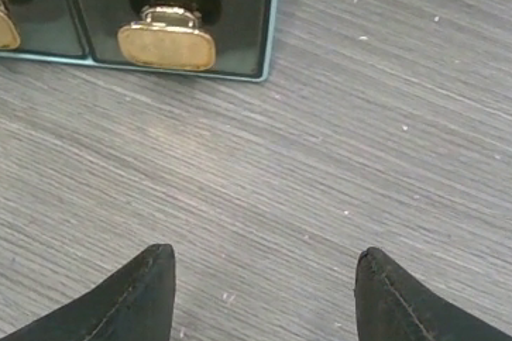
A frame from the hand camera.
Stitching this image onto the left end of a panorama, would the gold handle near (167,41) sit nearer the stitch line than the far edge?
no

If this photo were printed on thin paper, held up to a light and viewed from the back, on which side would the gold handle be: right or left?
right

